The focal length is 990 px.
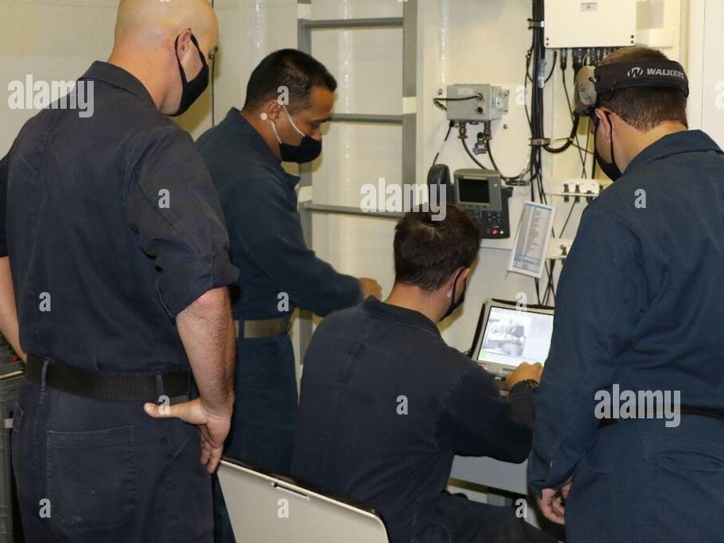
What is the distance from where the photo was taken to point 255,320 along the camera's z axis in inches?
126

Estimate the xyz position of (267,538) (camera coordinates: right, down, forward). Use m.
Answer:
(-0.21, 0.61, 2.30)

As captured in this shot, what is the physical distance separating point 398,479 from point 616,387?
24.0 inches

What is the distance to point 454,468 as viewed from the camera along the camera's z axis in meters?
3.30

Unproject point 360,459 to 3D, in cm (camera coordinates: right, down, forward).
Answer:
(0, 45, 240)

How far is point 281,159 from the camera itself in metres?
3.44

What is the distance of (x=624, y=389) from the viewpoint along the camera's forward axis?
210 centimetres

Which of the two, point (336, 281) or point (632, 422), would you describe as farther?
point (336, 281)

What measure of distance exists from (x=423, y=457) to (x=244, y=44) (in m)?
2.68

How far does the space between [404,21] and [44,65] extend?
145cm

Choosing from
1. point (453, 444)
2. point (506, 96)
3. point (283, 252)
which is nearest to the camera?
point (453, 444)

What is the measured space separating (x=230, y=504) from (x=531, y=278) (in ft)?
6.51

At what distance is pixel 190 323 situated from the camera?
2086mm

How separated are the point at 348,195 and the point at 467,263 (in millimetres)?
1969

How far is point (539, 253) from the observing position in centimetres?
383

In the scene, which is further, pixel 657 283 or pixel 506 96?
pixel 506 96

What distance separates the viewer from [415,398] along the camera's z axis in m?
2.39

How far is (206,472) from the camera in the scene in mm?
2324

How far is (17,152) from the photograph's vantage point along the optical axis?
2219 mm

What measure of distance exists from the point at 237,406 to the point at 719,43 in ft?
5.96

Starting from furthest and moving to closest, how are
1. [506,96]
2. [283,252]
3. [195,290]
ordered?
[506,96], [283,252], [195,290]

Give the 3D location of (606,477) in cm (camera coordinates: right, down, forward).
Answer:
(53, 44, 214)
